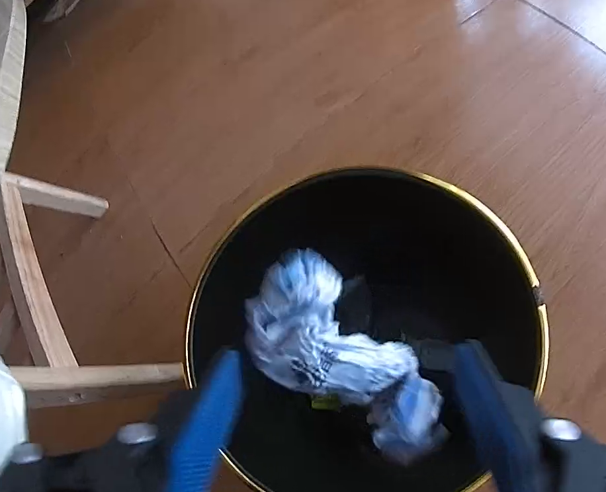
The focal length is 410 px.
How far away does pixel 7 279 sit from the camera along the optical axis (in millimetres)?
430

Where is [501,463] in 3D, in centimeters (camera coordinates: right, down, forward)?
(3.9, 4.4, 6.6)

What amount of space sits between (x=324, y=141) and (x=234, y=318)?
0.365 m

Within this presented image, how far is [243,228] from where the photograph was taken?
294 mm

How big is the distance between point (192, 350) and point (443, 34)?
647mm

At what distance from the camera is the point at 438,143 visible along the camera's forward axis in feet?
1.803

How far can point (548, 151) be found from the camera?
49.6 cm

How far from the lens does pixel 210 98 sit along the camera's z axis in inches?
28.05

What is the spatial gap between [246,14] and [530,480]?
3.031 feet

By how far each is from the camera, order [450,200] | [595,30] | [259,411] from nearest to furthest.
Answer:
[450,200] → [259,411] → [595,30]

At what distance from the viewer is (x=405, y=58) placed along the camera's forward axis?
2.031 ft

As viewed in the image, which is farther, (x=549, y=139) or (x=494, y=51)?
(x=494, y=51)

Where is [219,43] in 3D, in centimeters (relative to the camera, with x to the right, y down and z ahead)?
(-18.3, -41.9, 76.6)

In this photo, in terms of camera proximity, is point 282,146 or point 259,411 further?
point 282,146

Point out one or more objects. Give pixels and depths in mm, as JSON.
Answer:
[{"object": "black gold-rimmed bin", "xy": [481, 249], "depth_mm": 266}]

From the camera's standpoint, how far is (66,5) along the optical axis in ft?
3.956

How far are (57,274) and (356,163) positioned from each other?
23.67 inches

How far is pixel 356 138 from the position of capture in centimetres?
59.0
